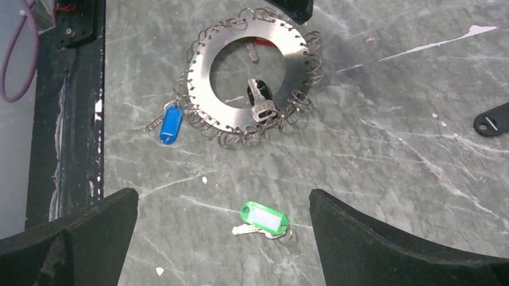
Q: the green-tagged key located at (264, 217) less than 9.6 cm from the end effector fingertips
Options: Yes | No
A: No
